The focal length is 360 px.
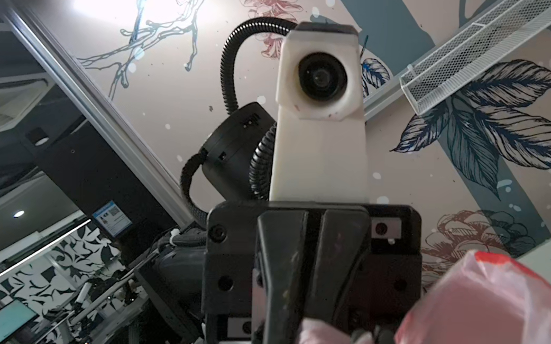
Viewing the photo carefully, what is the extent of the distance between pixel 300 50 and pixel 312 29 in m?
0.012

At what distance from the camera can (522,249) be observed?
61.5 centimetres

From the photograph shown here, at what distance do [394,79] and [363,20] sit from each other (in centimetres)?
11.0

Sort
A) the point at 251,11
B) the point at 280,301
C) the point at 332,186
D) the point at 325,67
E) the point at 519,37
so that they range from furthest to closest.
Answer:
the point at 251,11
the point at 519,37
the point at 332,186
the point at 325,67
the point at 280,301

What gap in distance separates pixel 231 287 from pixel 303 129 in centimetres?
7.5

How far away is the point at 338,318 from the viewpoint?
11.6 centimetres

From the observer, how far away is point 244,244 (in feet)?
0.557

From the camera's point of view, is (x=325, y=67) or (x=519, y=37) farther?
(x=519, y=37)

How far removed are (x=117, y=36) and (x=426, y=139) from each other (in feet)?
1.949

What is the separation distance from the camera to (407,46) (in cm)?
57.4

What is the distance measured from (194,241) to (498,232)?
0.543 metres

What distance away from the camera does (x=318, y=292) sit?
121mm

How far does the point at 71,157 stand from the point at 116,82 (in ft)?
0.711

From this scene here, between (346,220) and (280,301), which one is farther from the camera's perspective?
(346,220)

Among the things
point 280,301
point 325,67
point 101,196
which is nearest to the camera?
point 280,301

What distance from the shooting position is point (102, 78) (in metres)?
0.766

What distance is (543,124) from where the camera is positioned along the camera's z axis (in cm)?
53.6

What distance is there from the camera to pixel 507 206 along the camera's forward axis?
60.1cm

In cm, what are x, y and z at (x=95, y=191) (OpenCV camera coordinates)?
(-37.1, 3.5, 91.3)

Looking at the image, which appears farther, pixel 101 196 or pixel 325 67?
pixel 101 196

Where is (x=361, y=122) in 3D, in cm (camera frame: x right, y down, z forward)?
(4.0, -2.1, 15.9)

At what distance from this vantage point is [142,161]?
2.548 feet

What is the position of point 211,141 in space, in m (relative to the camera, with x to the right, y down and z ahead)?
(-0.038, -0.019, 0.253)
